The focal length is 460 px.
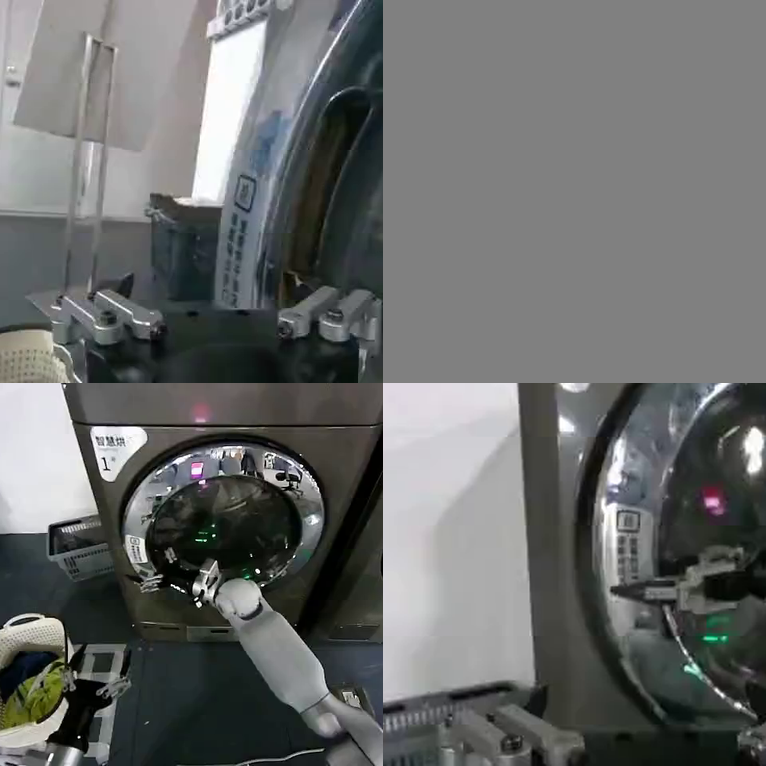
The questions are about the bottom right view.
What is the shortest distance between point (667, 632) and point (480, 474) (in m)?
0.856

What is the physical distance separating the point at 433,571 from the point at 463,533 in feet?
0.408

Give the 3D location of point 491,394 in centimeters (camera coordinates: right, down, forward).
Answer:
(-20.9, -46.2, 122.0)

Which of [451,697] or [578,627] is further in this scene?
[451,697]

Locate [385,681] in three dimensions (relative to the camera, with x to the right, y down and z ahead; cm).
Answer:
(-47.0, 26.8, 120.1)

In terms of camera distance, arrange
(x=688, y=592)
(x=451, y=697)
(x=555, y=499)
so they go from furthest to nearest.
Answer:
(x=451, y=697) > (x=555, y=499) > (x=688, y=592)

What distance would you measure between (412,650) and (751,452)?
0.967m

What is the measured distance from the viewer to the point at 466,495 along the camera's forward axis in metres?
1.219

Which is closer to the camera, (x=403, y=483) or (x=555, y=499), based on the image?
(x=555, y=499)

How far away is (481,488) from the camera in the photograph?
1.225 meters

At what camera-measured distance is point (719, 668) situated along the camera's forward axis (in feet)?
1.782

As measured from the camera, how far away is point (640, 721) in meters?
0.529

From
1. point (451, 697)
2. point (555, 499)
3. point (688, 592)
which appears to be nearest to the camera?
point (688, 592)

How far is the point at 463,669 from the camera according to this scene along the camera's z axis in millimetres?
1213

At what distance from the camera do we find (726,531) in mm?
562

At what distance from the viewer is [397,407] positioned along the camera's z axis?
1192 millimetres

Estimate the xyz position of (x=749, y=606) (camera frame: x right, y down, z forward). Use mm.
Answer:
(226, 41, 563)

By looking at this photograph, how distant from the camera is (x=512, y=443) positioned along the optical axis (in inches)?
48.62

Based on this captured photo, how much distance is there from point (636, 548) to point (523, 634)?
784mm

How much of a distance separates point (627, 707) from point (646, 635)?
0.305 ft

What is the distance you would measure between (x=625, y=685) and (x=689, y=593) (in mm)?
185

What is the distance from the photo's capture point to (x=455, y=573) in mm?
1217
